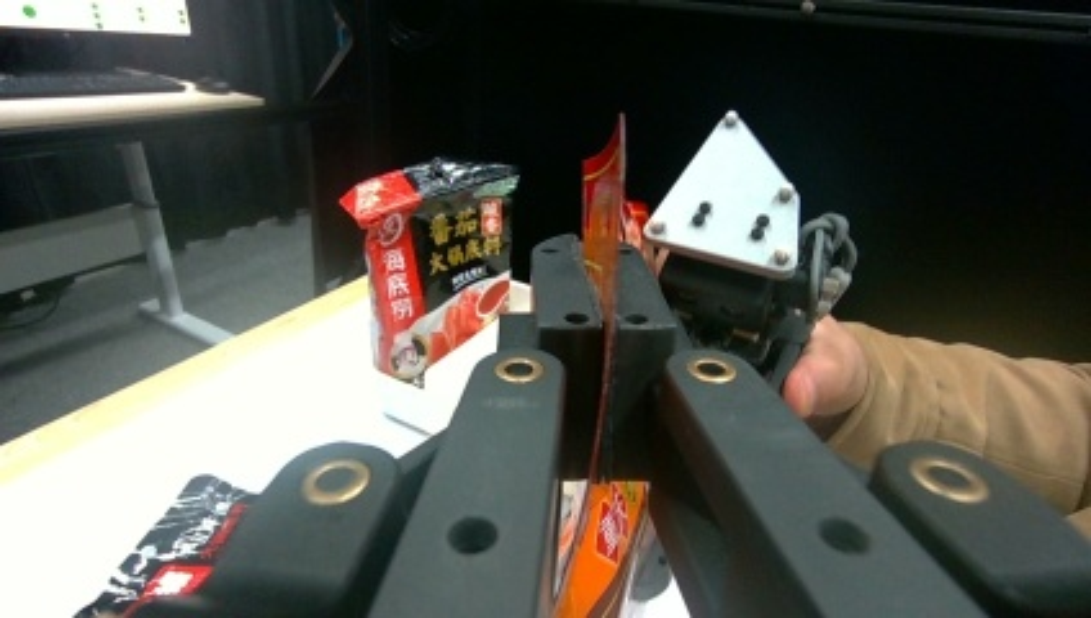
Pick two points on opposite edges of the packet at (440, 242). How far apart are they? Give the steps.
Actual size ≈ 15.0 cm
Edges: (424, 164), (461, 340)
Size in the image = √((461 - 424)² + (340 - 164)²) = 180 px
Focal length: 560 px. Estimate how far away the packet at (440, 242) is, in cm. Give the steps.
Distance = focal length × actual size / size in the image = 560 × 15.0 / 180 = 46.7 cm
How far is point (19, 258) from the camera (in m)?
1.441
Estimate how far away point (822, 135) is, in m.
0.786
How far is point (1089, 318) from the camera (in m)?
0.699
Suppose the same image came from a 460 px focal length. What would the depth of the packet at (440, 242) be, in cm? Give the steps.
Distance = focal length × actual size / size in the image = 460 × 15.0 / 180 = 38.3 cm
